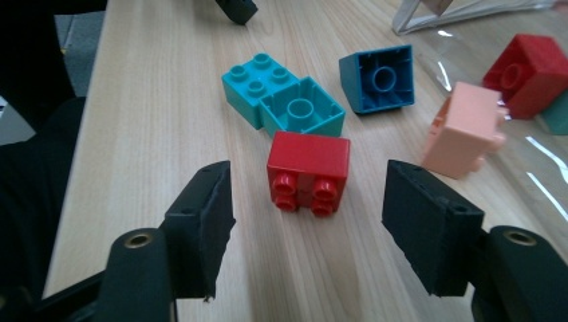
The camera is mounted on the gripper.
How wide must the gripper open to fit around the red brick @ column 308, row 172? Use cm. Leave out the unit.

3

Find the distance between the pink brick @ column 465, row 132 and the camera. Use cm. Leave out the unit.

12

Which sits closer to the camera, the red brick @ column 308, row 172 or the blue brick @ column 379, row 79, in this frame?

red brick

